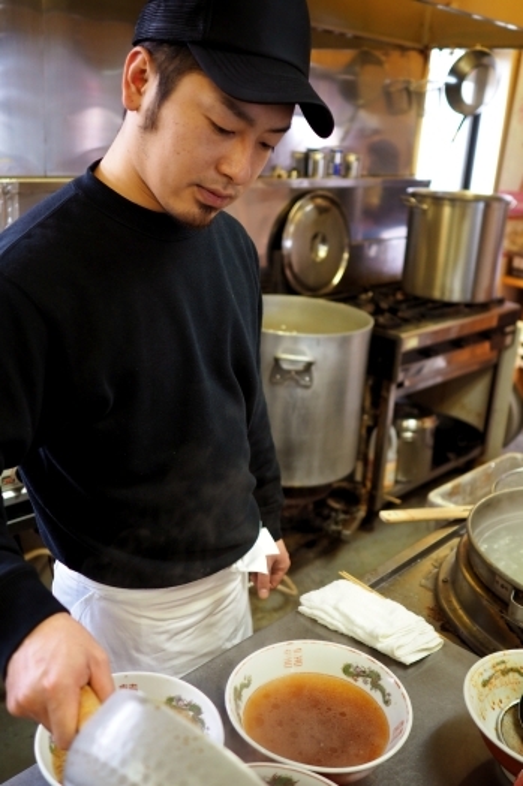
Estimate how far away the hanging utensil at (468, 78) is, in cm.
392.2
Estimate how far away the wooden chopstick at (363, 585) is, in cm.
145.3
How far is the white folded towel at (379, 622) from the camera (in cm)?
129.4
